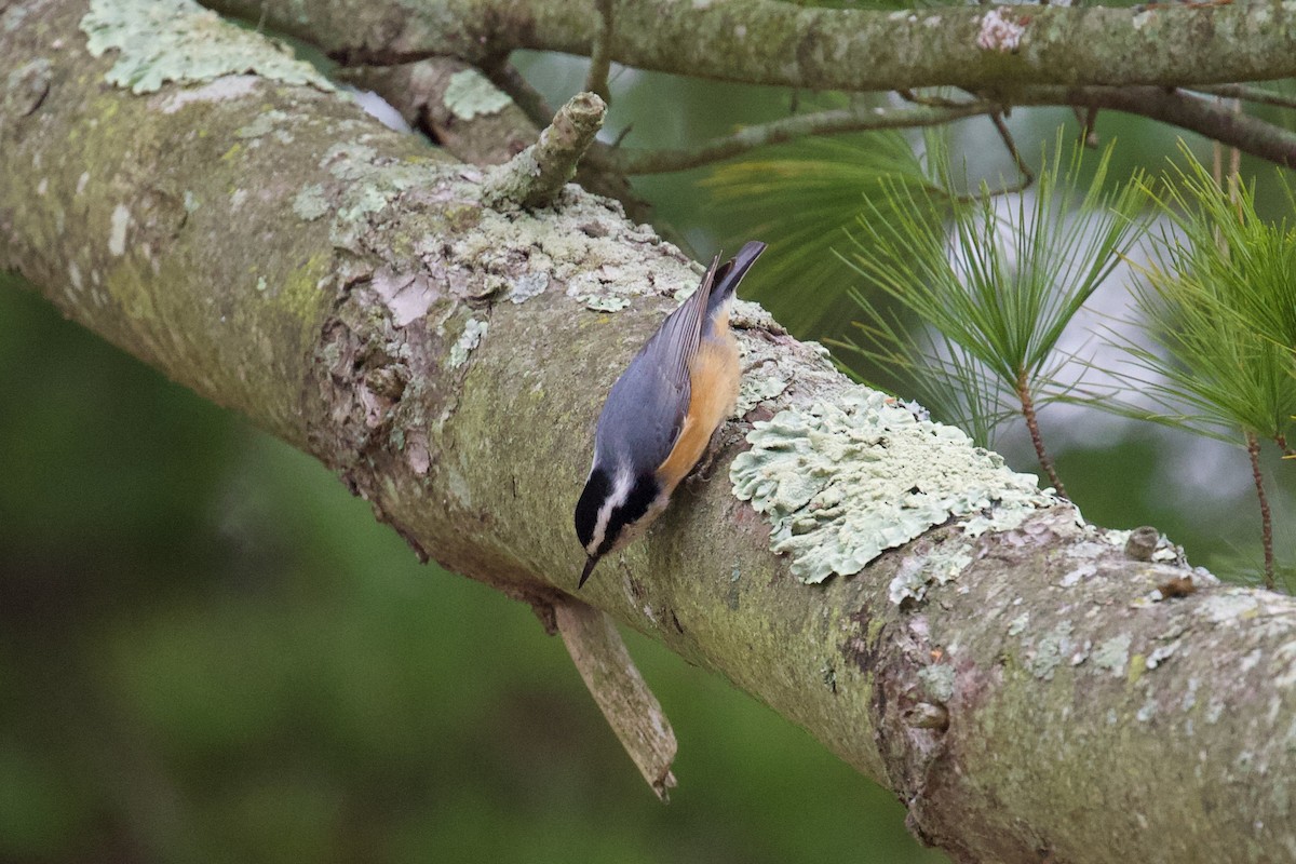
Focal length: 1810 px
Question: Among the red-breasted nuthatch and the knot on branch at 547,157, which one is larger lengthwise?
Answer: red-breasted nuthatch

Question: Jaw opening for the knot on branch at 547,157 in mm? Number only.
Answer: 16

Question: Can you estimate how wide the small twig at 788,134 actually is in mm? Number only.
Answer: 8

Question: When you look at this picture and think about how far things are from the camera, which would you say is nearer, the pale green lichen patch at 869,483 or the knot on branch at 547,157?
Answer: pale green lichen patch

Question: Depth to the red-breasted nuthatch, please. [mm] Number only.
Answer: 515

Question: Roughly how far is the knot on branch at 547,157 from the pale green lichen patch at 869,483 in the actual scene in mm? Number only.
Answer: 170

